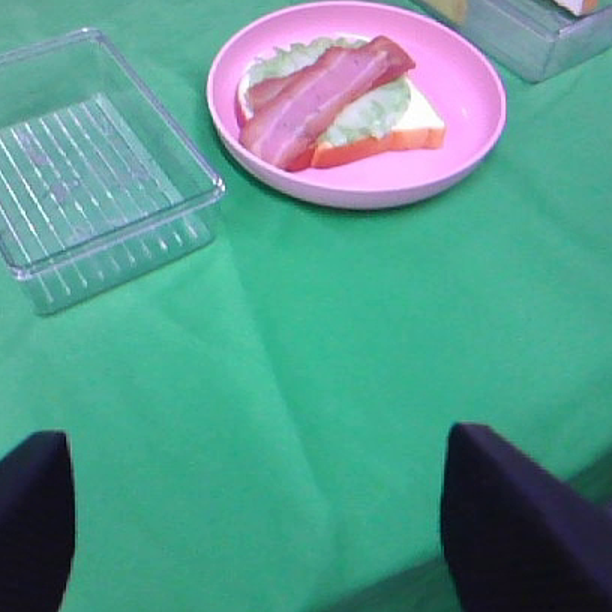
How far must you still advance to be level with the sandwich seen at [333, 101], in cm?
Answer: That'd be 42.4 centimetres.
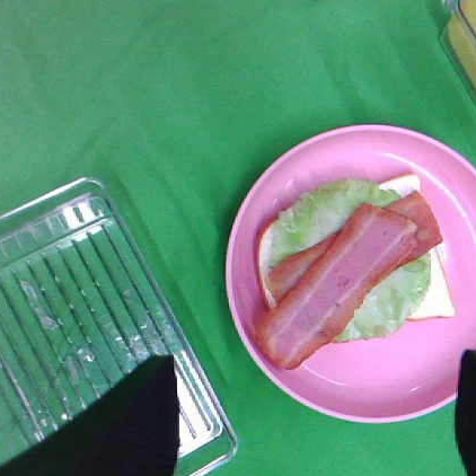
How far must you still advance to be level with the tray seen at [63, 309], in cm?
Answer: That'd be 24.6 centimetres.
